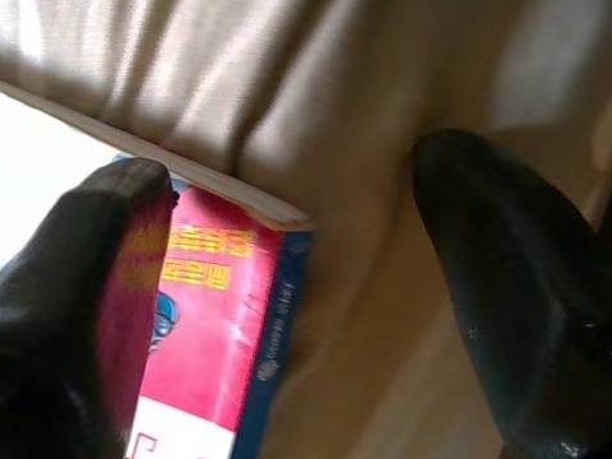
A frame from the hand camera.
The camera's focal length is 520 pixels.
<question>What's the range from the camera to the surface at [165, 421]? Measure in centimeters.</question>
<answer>roughly 12.0cm</answer>
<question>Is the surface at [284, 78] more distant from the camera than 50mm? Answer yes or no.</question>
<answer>yes</answer>
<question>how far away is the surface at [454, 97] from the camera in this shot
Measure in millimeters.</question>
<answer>roughly 97mm</answer>
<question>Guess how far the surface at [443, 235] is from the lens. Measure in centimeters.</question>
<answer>roughly 9.2cm</answer>
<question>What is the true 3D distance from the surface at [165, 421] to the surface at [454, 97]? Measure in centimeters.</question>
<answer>roughly 9.7cm</answer>
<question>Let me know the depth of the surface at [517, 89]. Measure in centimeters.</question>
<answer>roughly 9.5cm</answer>
